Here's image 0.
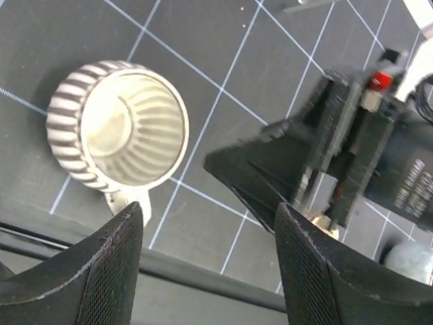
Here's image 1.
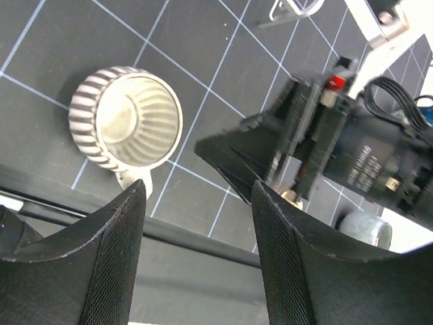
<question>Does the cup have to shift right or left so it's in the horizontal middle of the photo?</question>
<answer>right</answer>
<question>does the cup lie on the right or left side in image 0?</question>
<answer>left</answer>
